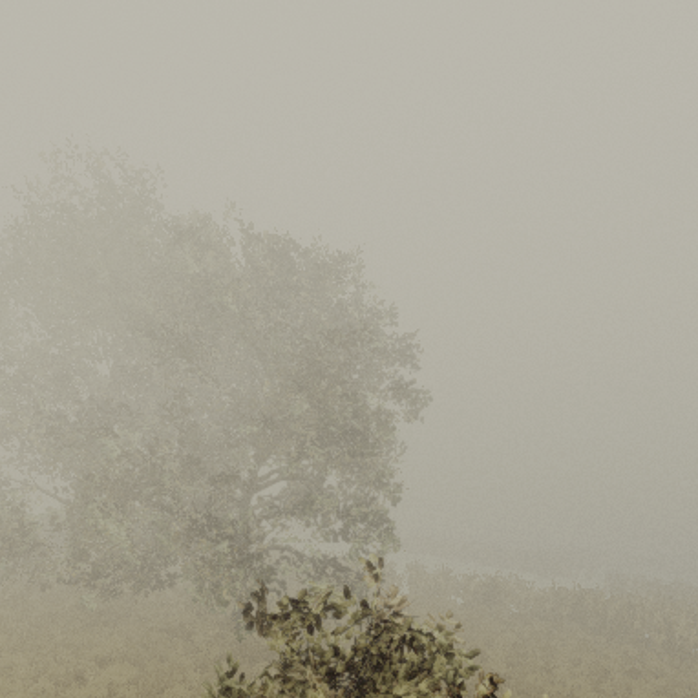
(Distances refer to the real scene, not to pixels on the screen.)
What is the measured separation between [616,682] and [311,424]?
11336 mm

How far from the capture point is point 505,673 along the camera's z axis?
1519 centimetres

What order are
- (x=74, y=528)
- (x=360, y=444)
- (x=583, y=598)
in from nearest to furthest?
(x=360, y=444)
(x=74, y=528)
(x=583, y=598)

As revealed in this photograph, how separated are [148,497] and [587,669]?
549 inches

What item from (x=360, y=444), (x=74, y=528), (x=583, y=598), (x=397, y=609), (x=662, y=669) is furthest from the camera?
(x=583, y=598)

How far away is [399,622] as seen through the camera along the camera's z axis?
6.24 m

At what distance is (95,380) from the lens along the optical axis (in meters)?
27.7

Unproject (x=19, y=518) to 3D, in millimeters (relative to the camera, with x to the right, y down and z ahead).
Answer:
(-9444, 5034, 17945)

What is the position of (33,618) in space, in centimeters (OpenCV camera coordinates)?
(-870, 764, 1692)

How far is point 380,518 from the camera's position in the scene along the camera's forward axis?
16130 millimetres

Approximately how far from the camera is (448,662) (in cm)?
631

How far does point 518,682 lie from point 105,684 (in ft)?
31.8

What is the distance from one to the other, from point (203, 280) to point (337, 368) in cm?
437

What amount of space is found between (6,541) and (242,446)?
723cm

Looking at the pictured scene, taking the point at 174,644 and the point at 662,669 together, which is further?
the point at 662,669

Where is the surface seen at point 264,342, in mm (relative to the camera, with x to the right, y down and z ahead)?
(-2239, -82, 16715)

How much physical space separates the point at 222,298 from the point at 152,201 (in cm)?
780

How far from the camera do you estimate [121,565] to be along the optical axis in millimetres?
18010

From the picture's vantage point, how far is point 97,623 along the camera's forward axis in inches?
672

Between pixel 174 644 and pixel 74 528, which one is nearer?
pixel 174 644

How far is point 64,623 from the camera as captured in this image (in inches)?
651
